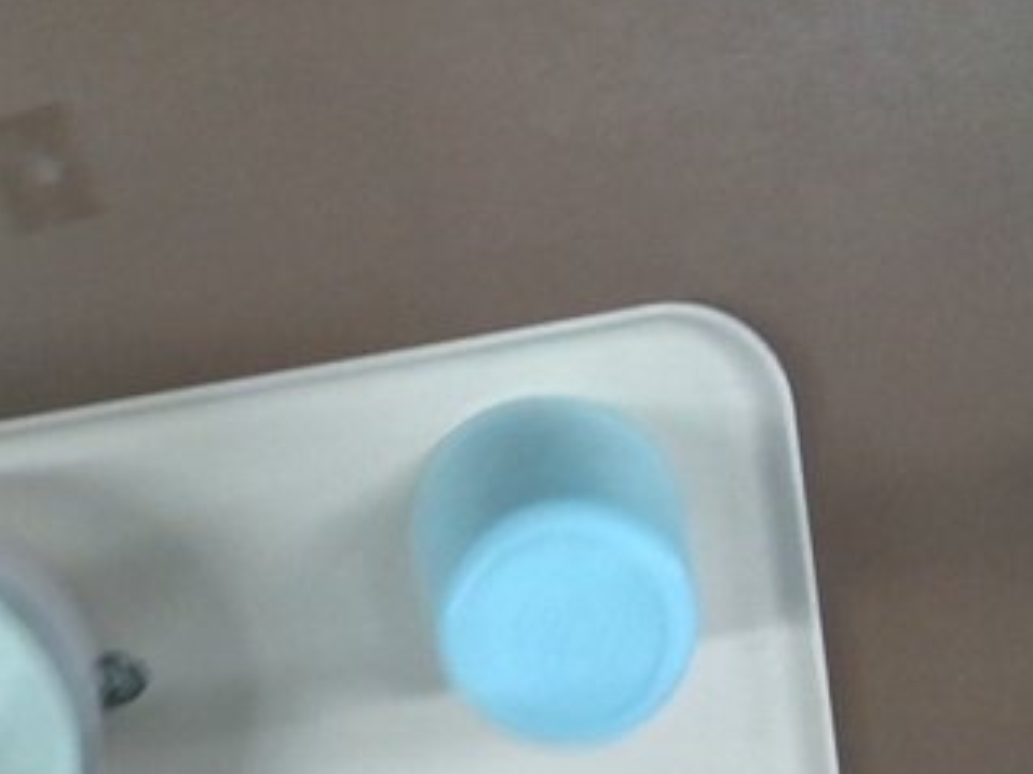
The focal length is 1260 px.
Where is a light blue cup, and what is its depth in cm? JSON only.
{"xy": [552, 503], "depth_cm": 26.8}
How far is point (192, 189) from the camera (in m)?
0.324
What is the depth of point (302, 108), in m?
0.322
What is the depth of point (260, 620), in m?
0.348
